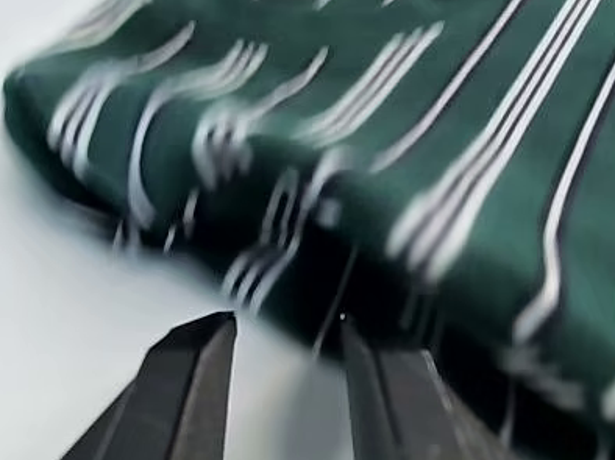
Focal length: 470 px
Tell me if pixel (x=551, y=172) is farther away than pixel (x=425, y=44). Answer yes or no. No.
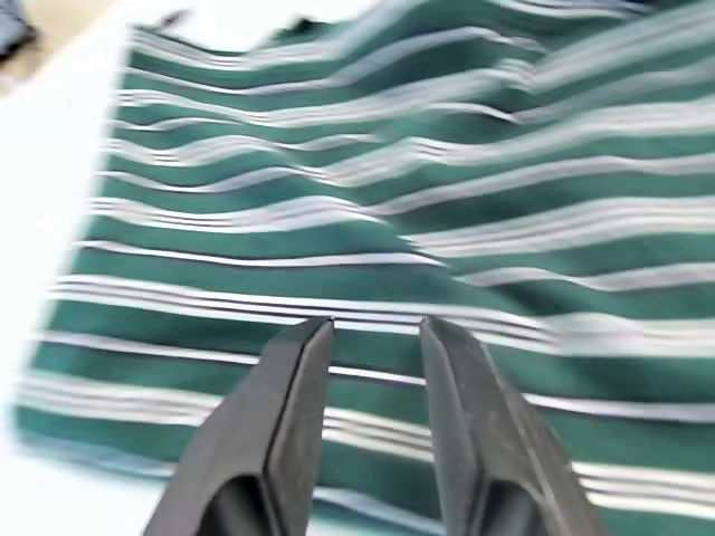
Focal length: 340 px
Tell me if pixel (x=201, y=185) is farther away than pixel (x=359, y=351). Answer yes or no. Yes.
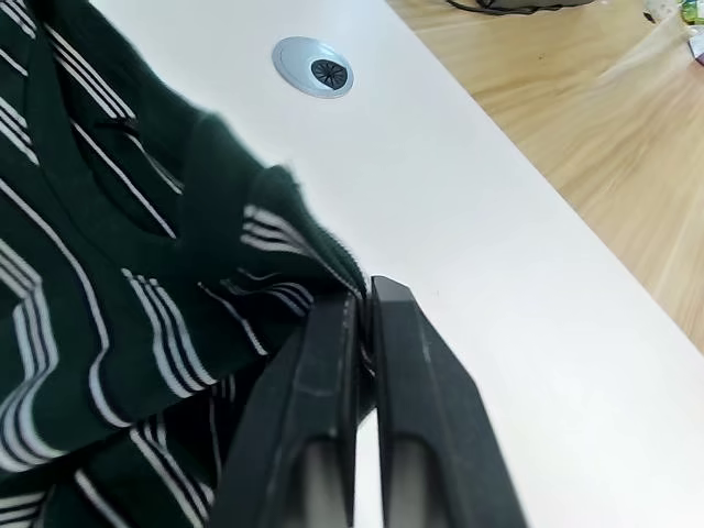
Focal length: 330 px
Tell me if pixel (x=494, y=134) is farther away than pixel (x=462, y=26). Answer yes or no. No.
